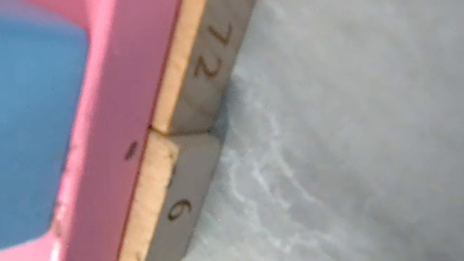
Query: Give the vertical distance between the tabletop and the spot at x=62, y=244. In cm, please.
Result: 2.9
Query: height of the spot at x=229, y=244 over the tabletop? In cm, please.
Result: 0.0
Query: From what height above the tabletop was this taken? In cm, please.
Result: 7.4
